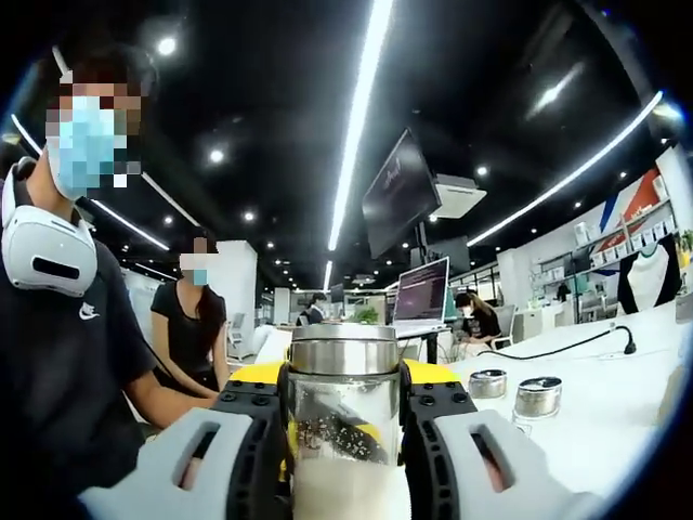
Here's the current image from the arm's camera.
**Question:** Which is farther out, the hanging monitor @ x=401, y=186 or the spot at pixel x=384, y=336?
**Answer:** the hanging monitor @ x=401, y=186

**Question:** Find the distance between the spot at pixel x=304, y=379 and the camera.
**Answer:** 8.6 cm

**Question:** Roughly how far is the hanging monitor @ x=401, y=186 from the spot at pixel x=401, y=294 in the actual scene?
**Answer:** 46.9 cm

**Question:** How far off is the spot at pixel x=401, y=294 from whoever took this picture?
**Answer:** 100.4 cm

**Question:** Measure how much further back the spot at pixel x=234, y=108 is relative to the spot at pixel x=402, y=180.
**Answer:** 110.9 cm

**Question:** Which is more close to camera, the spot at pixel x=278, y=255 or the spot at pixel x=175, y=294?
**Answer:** the spot at pixel x=175, y=294

